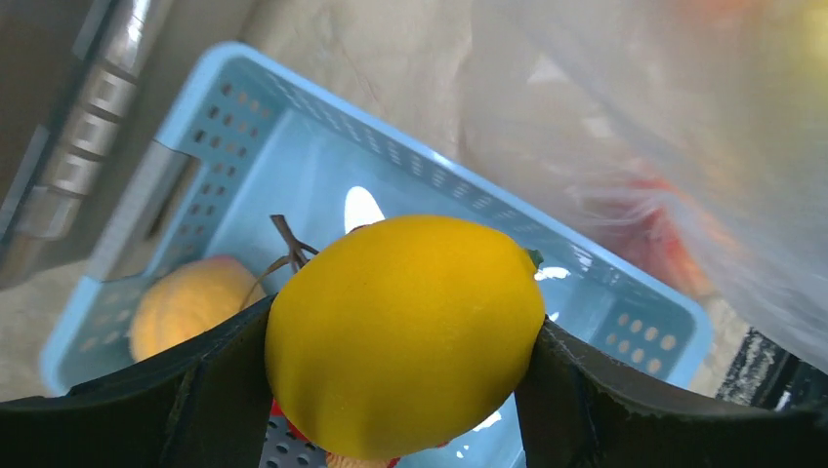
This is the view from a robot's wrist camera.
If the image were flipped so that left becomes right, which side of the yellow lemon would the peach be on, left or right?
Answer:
Right.
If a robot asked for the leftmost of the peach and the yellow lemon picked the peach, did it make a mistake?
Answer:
No.
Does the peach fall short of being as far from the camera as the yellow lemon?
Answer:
No.
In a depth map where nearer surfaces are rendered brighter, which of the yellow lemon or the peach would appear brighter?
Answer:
The yellow lemon.
